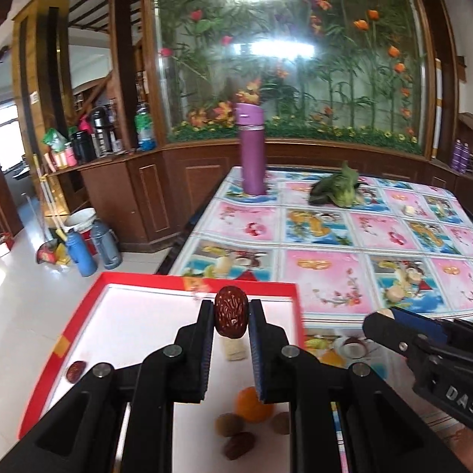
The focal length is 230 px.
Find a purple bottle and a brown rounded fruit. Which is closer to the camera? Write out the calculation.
Purple bottle: at (249, 115), depth ≈ 44.0 cm
Brown rounded fruit: at (230, 300), depth ≈ 11.4 cm
Comparison: 11.4 < 44.0
Closer to the camera: brown rounded fruit
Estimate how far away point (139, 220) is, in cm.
149.0
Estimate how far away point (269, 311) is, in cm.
26.2
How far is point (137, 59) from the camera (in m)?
1.115
